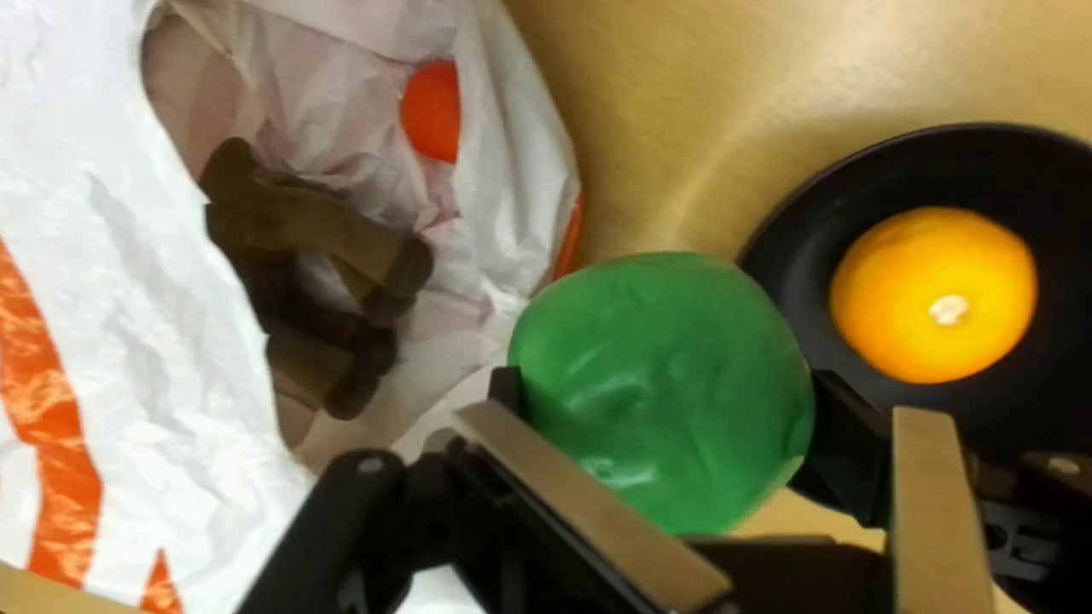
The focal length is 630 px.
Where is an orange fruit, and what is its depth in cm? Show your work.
Location: (934, 288)
Opposite edges: (933, 207), (933, 383)
Size in the image = 383 - 207 = 176 px
True size ~ 7.4 cm
Depth = focal length * true size / size in the image = 630 * 7.4 / 176 = 26.5 cm
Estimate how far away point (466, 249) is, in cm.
31.9
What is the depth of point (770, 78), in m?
0.287
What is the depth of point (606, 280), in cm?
15.3
